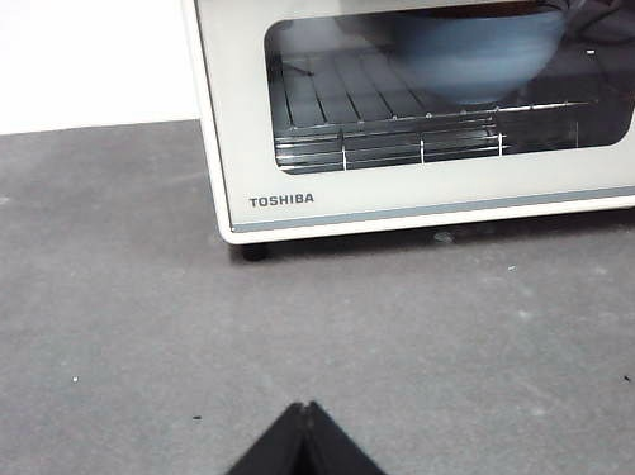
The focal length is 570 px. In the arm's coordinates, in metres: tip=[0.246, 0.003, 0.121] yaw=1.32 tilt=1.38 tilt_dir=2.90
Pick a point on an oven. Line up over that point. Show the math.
Oven: pixel (446, 114)
Going straight down, the gripper lands: below the image
Error right in the image ≈ 0.087 m
Error up in the image ≈ 0.271 m
Image right, in the arm's axes = (cos(yaw), sin(yaw)) = (cos(1.32), sin(1.32)) = (0.248, 0.969)
Image up, in the arm's axes = (-sin(yaw), cos(yaw)) = (-0.969, 0.248)
Move = error right × image right + error up × image up = 0.087 × (0.248, 0.969) + 0.271 × (-0.969, 0.248) = (-0.241, 0.152) m
New position = tip + move = (0.246, 0.003) + (-0.241, 0.152) = (0.005, 0.155) m
Distance to move = √((-0.241)² + 0.152²) = 0.285 m
Lined up before moving (within 0.02 m)? 0.285 ≥ 0.02, so no
